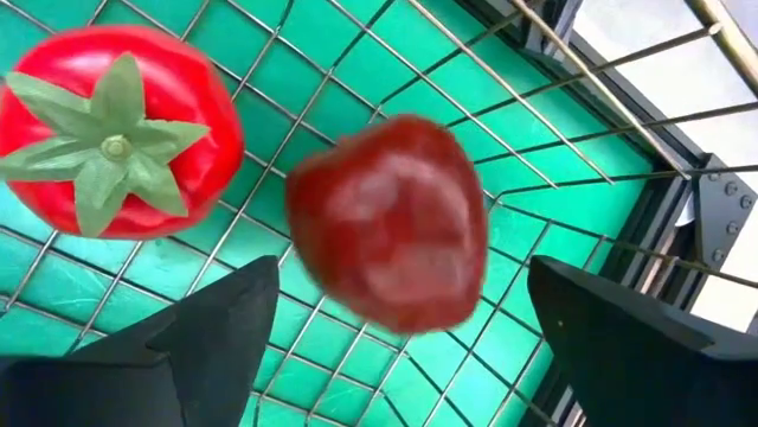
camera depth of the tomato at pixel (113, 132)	102 mm.
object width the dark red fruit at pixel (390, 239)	71 mm.
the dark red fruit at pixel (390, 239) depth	130 mm.
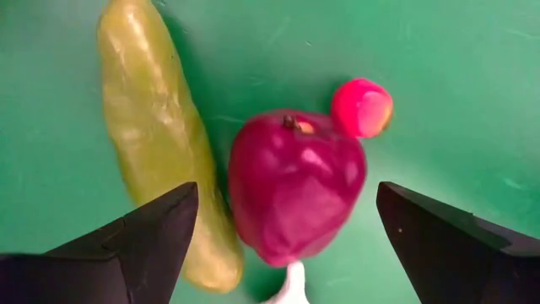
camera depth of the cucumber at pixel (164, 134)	126 mm.
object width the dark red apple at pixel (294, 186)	60 mm.
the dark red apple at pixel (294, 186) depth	115 mm.
